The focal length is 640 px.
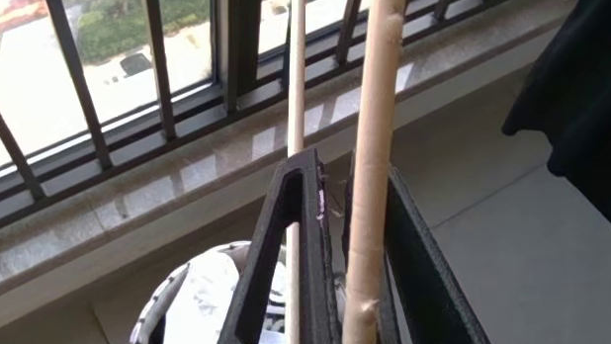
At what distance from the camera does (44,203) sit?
1.085 metres

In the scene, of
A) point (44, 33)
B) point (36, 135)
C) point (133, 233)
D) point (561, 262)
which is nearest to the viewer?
point (44, 33)

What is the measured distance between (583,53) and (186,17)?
573 millimetres

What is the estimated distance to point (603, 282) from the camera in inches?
58.87

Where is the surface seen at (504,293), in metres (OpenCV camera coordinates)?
(0.438, 0.268, 1.451)

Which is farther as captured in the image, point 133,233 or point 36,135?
point 133,233

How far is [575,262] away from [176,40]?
1.038 metres

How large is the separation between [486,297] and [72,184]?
0.906 meters

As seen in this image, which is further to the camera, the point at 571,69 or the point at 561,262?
the point at 561,262

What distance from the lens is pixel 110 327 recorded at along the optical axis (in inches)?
51.58

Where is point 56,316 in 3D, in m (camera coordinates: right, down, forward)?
(-0.512, 0.296, 1.297)

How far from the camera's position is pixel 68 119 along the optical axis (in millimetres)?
1043

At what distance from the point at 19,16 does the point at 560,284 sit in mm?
1234

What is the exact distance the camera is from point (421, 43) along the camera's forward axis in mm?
1404

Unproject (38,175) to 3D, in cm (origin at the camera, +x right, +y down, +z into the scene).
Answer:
(-46.0, 0.5, 109.1)

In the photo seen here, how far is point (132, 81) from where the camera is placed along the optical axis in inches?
41.96

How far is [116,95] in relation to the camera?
1.068 meters

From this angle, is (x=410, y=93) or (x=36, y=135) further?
(x=410, y=93)

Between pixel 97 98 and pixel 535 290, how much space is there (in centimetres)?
102.4

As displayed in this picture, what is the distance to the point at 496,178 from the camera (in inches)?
62.19

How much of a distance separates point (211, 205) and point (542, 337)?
770 millimetres

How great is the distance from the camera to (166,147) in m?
1.160

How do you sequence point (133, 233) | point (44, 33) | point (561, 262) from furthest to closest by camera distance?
1. point (561, 262)
2. point (133, 233)
3. point (44, 33)
